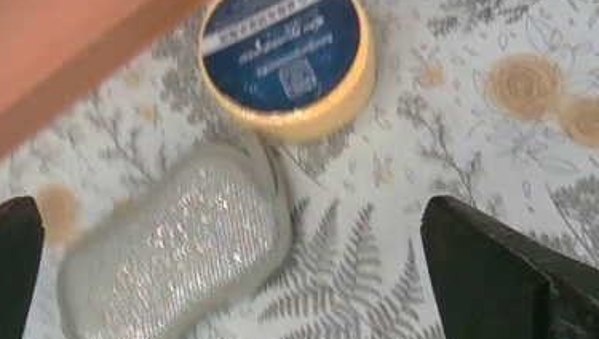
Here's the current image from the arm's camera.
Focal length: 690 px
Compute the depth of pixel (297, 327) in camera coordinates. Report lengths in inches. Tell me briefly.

Pixel (297, 327) lies at roughly 15.5 in from the camera.

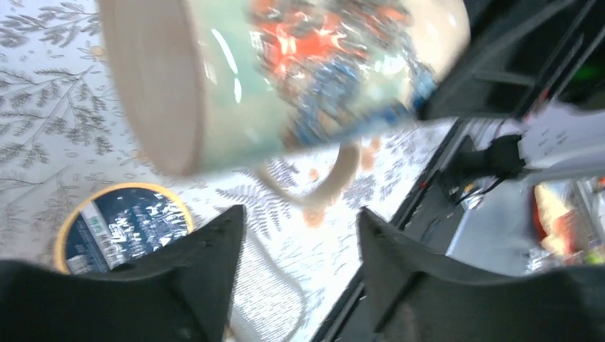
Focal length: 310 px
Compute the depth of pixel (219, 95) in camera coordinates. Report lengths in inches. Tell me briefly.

Pixel (219, 95) lies at roughly 3.0 in from the camera.

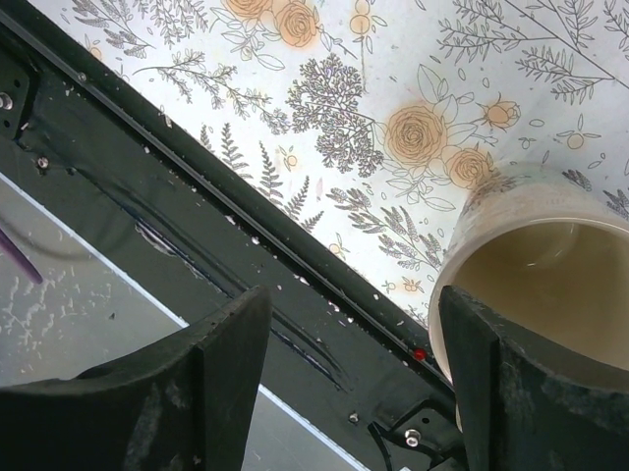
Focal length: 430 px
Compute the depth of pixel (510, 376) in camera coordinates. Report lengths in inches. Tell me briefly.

Pixel (510, 376) lies at roughly 3.1 in from the camera.

